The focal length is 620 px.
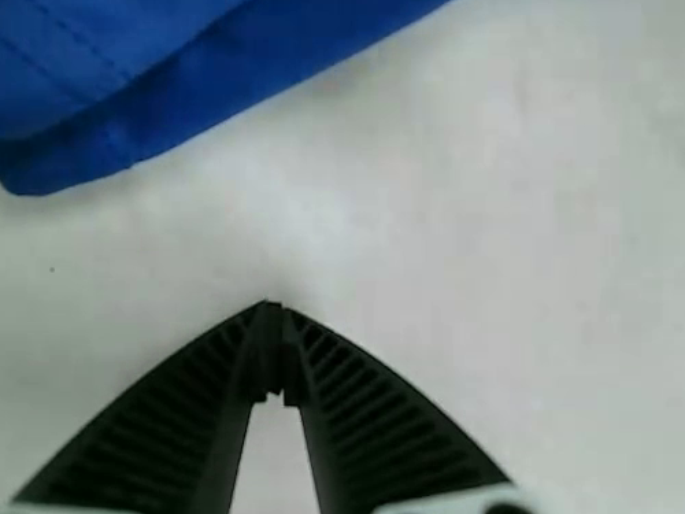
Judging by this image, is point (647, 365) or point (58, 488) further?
point (647, 365)

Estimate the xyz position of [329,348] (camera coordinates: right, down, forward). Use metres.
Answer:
(-0.002, 0.017, 0.113)

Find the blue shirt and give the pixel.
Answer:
(81, 29)

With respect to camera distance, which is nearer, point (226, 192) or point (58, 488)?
point (58, 488)

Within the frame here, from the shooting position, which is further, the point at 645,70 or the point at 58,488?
the point at 645,70

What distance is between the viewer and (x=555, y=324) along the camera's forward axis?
12.1 cm

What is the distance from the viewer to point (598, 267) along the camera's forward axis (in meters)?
0.117

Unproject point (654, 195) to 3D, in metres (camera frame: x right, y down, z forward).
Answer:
(0.055, -0.011, 0.113)

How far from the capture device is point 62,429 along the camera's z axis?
0.438ft

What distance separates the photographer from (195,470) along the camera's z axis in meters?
0.087

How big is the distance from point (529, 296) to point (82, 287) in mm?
88

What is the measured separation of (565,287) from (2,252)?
11.0 cm

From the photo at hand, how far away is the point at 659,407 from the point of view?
0.125 meters

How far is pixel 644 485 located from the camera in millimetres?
131

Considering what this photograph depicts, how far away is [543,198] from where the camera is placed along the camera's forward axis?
4.47 inches

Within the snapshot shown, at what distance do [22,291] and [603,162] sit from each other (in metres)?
0.114

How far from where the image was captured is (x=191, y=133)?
0.363ft
